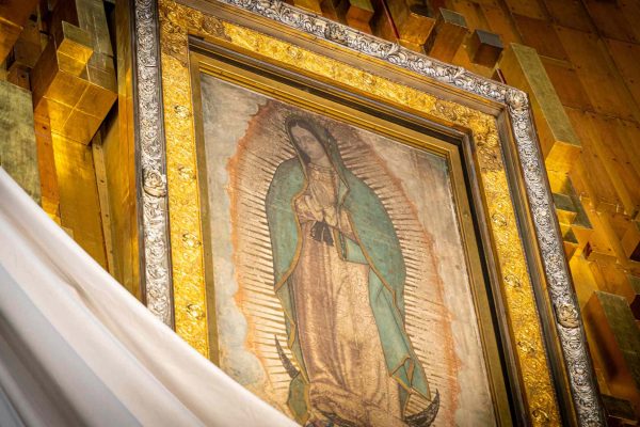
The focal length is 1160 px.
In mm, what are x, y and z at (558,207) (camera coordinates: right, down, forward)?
(990, -24, 4820)

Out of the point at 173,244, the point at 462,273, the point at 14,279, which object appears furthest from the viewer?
the point at 462,273

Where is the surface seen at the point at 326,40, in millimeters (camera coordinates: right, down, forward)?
(27, -676, 4527)

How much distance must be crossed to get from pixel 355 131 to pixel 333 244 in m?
0.61

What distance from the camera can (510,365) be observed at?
404 cm

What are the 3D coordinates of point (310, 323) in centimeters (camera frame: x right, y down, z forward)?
(-3, 35, 371)

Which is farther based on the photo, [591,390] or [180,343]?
[591,390]

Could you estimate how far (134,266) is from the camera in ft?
11.4

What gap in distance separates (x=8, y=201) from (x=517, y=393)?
1899mm

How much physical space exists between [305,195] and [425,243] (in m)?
0.51

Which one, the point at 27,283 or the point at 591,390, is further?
the point at 591,390

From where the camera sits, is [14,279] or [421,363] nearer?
[14,279]

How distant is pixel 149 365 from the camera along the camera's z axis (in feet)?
9.50

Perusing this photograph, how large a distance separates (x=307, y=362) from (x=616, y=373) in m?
1.50

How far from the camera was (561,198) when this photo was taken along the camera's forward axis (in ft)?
16.1

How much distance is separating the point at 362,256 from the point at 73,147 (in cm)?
106

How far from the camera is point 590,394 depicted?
405 cm

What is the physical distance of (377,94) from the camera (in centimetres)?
454

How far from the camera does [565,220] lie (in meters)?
4.83

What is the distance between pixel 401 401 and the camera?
12.2 feet

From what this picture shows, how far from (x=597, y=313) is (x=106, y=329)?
7.93ft

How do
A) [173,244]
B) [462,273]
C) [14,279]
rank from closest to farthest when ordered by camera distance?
1. [14,279]
2. [173,244]
3. [462,273]

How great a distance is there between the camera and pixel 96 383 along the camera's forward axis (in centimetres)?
270
